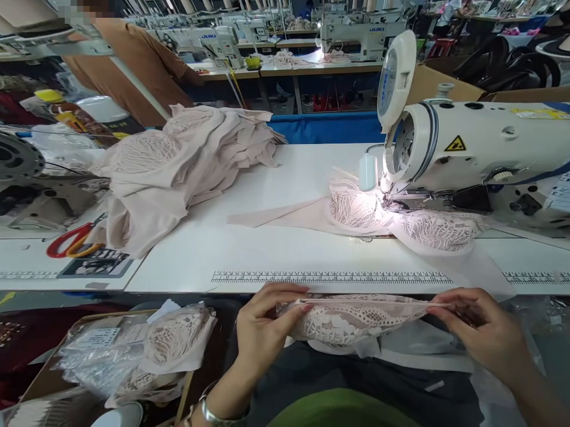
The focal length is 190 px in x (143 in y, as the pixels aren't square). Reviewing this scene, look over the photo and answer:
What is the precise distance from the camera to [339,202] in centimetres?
38.3

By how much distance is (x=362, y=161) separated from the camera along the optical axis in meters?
0.282

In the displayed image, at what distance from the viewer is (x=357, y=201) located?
14.04 inches

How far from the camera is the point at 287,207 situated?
41.2 centimetres

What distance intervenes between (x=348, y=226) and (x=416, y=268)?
0.151 meters

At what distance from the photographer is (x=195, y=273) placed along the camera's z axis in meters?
0.357

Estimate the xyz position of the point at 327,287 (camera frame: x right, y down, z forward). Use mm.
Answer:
(67, 152, 283)

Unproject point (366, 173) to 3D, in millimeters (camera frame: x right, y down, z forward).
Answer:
(128, -83, 271)

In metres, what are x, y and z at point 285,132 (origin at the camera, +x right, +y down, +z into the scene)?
(0.009, -0.448, 0.785)

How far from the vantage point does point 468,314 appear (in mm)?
203

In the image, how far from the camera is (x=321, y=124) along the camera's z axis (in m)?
0.743

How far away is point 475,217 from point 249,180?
497mm

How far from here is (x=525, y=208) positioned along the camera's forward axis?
25.8 cm

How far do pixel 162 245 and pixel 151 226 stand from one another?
0.056m

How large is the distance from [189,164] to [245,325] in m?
0.358

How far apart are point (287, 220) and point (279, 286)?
0.175 meters

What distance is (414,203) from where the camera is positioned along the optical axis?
1.206ft

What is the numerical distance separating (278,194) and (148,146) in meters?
0.247
